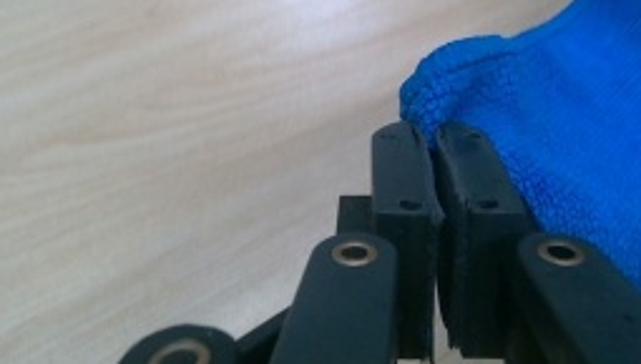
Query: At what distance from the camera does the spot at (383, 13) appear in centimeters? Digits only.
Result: 24.9
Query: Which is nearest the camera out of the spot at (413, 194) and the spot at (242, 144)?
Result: spot at (413, 194)
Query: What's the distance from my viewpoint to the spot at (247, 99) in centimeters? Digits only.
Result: 22.2
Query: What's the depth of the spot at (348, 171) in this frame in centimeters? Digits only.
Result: 20.2
